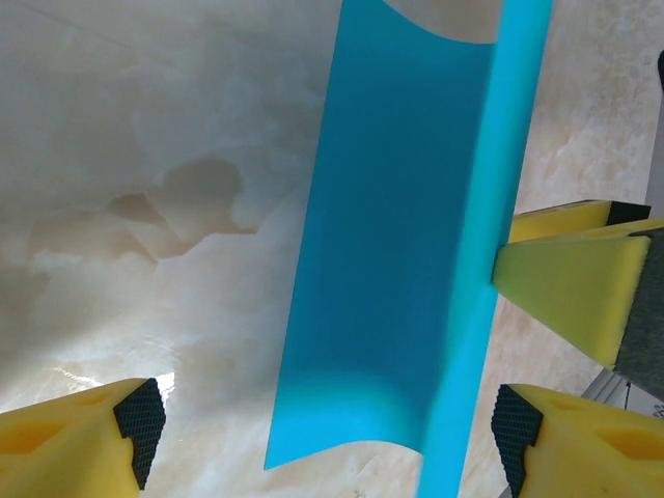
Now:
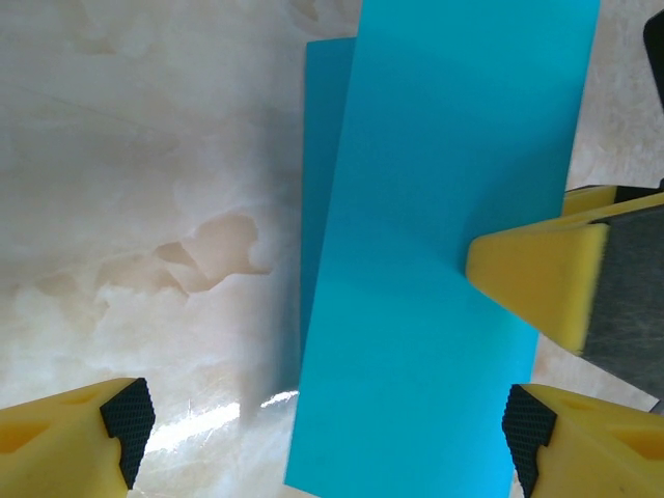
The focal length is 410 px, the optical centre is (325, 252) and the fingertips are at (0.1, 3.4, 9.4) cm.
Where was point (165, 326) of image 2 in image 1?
[128, 301]
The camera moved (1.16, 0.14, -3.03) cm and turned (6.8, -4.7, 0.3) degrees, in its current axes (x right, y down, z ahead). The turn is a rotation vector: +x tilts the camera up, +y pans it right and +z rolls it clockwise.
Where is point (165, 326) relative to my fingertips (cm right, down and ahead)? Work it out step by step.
Same point in image 1: (128, 301)
Lens distortion: small
Corrected for the turn = (128, 301) rotated by (-6.8, 4.7, -0.3) degrees = (165, 350)
Disparity in y = 350 - 326 = 24 px
Pixels from centre = 350 - 252 = 98 px
Depth = (focal length * move down - pixels from centre * move ahead) / disparity = (410 * 0.14 - 98 * (-3.03)) / 24 = (57.4 - (-296.94)) / 24 = 354.34 / 24 = 14.8 cm
Right of the camera = (x - centre x) * depth / focal length = (165 - 325) * 14.8 / 410 = -5.8 cm
Down from the camera = (y - centre y) * depth / focal length = (326 - 252) * 14.8 / 410 = 2.7 cm
Offset = (right, down, depth) - fingertips = (-5.8, 2.7, 14.8) - (0.1, 3.4, 9.4) = (-5.9, -0.7, 5.4) cm
Between the fingers? no
